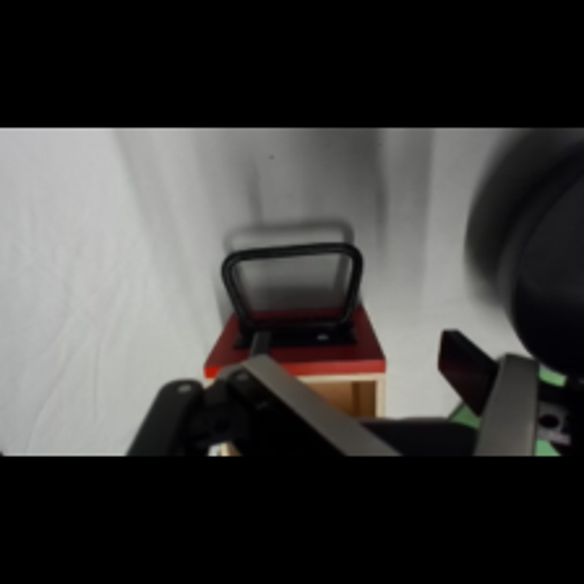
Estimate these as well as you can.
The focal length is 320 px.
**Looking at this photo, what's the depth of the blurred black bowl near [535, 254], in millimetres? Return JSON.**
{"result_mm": 250}

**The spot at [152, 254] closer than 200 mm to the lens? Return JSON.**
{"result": false}

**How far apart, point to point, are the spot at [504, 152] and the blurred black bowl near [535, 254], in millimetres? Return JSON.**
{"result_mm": 85}

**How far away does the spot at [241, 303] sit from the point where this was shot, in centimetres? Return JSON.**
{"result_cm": 23.8}

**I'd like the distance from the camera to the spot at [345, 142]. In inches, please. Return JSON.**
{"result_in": 8.8}

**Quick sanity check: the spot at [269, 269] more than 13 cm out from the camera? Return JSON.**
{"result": true}

